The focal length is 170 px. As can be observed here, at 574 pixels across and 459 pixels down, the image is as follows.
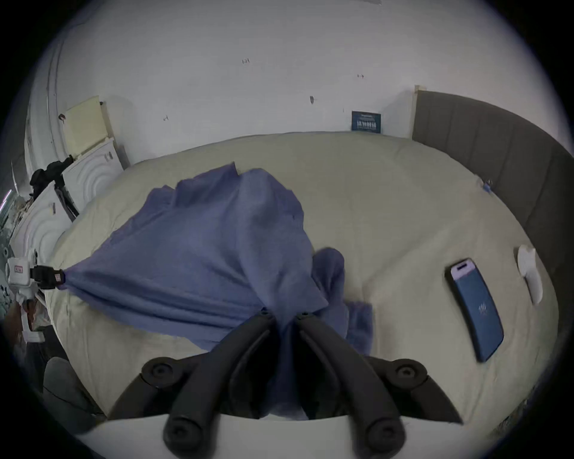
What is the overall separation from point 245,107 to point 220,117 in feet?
0.554

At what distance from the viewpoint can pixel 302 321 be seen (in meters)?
0.082

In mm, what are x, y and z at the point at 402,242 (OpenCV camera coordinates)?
(165, 19, 207)

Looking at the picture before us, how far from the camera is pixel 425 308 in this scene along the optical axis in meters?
0.140

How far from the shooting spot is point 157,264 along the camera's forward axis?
0.191 meters

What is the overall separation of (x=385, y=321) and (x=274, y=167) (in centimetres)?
40.9

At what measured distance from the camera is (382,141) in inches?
23.43

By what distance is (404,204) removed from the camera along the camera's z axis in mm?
264

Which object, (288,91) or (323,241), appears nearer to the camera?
(323,241)

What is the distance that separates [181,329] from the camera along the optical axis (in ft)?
0.444

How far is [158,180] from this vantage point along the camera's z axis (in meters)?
0.502

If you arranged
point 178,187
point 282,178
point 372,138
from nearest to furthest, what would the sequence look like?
point 178,187, point 282,178, point 372,138

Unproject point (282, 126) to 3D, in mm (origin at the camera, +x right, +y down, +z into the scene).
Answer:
(-28, -600, 872)

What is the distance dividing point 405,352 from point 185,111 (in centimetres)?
137.3

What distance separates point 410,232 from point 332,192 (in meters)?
0.159

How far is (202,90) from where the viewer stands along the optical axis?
0.715m

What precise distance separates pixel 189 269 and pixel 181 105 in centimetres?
118.8

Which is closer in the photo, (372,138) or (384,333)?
(384,333)

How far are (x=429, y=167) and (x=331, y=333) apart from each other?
549 millimetres

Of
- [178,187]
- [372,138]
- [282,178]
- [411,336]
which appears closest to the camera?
[411,336]

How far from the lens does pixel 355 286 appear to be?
0.577ft

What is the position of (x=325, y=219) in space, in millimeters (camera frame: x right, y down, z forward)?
(59, -16, 259)
